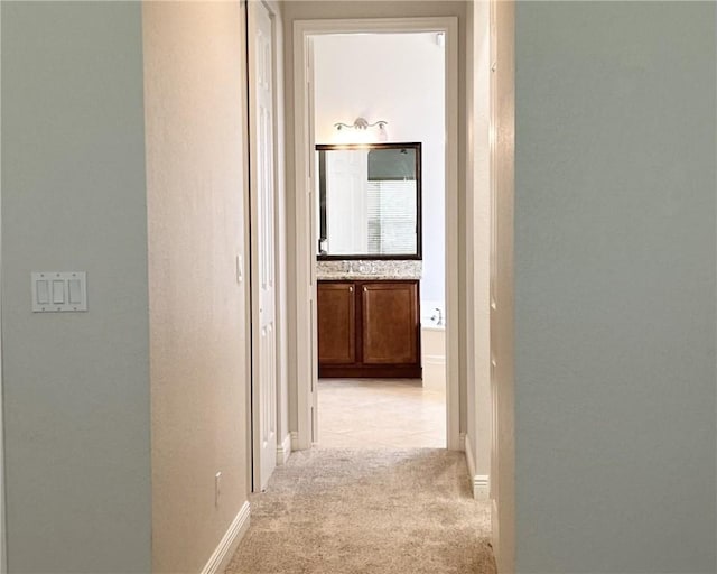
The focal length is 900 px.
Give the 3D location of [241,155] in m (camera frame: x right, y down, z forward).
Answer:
(-0.49, -0.55, 3.75)

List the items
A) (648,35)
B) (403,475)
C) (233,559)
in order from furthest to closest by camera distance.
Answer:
(403,475)
(233,559)
(648,35)

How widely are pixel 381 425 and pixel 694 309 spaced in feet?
12.6

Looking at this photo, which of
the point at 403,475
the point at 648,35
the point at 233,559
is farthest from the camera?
the point at 403,475

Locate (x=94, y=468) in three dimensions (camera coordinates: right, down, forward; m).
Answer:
(-0.69, 0.47, 2.36)

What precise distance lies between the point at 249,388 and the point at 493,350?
1397 mm

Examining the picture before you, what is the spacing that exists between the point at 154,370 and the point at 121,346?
4.4 inches

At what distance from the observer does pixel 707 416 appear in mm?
2186

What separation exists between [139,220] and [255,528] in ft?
6.10

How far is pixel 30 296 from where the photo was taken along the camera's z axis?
2320 mm

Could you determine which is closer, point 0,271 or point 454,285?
point 0,271

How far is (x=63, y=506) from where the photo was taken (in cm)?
236

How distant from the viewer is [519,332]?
220cm

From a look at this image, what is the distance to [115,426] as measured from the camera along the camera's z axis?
7.72ft

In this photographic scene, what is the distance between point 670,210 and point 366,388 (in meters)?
5.22

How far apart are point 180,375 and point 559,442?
3.73ft

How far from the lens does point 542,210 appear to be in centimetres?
217

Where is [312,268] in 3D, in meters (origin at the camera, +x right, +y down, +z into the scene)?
(-0.26, -0.11, 5.14)

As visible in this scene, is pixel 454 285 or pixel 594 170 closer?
pixel 594 170

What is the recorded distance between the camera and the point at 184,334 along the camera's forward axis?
2.72m

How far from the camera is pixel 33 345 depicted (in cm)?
233

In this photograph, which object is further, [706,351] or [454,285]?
[454,285]

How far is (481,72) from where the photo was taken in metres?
4.06
